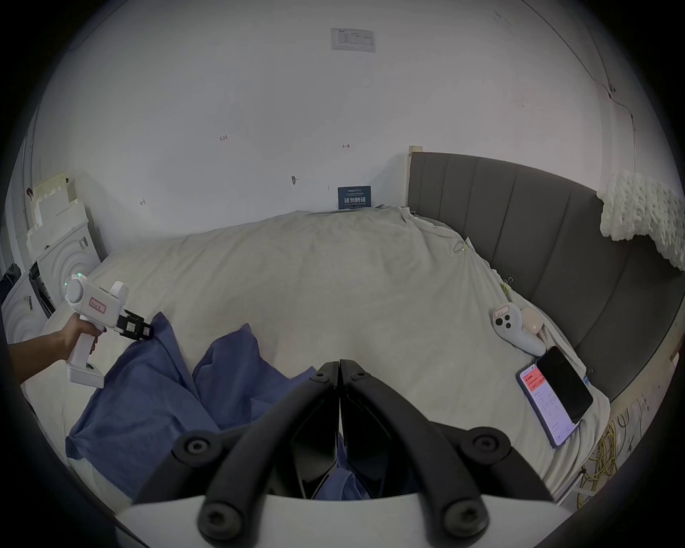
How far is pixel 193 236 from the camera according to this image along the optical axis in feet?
2.810

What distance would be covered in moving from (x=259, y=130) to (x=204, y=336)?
947 millimetres

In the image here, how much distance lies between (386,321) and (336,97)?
1033 mm

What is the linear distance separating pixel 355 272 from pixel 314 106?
0.868 m

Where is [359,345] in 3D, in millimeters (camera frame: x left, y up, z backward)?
(-27, -118, -323)

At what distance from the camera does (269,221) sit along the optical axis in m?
0.905

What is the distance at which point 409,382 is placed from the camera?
0.856ft

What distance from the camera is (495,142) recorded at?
92.1 cm

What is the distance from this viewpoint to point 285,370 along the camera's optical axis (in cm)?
28.7

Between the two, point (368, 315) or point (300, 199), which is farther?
point (300, 199)

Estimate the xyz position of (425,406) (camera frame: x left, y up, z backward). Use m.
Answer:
(-0.115, -0.184, -0.228)

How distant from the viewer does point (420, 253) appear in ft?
1.785

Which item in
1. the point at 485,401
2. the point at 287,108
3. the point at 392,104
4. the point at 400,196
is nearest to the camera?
the point at 485,401

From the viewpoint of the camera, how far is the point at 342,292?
43.4cm

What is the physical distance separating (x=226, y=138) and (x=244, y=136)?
0.318ft

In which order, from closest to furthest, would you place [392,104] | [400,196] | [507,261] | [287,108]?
[507,261]
[287,108]
[392,104]
[400,196]

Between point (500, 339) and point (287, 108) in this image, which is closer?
point (500, 339)

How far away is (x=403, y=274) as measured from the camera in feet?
1.549

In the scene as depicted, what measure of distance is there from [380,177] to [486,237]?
0.710 m

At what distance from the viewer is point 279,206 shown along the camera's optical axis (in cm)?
100.3

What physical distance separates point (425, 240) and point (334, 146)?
0.674 meters

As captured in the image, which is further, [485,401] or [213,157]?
[213,157]

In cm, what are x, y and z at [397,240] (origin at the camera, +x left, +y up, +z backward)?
(-17.3, 10.8, -62.5)
